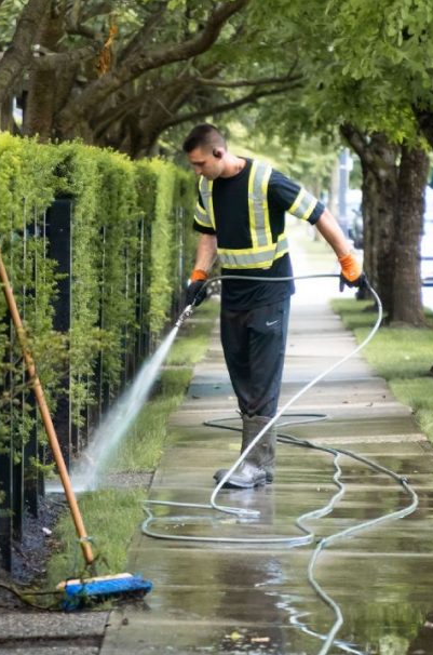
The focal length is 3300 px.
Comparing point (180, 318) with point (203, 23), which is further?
point (203, 23)

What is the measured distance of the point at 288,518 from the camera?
18234 mm

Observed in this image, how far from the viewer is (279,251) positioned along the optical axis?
20.2m

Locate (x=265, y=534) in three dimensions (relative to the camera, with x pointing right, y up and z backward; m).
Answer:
(0.25, -1.08, -17.25)

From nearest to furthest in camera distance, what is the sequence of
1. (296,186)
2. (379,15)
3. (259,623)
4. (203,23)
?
(259,623), (296,186), (379,15), (203,23)

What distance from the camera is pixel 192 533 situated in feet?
56.7

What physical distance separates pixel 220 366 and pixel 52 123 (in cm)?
584

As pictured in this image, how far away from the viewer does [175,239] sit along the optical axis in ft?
156

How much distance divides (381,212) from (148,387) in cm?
2490

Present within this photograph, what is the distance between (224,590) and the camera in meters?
14.6

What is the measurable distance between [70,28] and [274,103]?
20.6 metres

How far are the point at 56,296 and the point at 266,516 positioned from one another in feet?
5.55

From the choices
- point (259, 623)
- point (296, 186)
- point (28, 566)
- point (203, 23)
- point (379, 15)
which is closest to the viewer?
point (259, 623)

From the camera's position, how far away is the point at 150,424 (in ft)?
86.7

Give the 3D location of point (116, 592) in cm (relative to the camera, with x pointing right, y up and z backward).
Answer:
(-42, -112, -1395)

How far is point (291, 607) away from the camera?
1390cm

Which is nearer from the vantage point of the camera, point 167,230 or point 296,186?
point 296,186

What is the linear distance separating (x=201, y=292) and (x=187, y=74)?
33609 millimetres

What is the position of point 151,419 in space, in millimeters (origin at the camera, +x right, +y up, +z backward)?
(-530, -756, -27017)

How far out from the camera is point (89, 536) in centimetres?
1643

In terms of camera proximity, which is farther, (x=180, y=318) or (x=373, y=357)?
(x=373, y=357)

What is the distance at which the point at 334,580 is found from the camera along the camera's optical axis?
15.0 m

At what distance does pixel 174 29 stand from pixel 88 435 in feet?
93.9
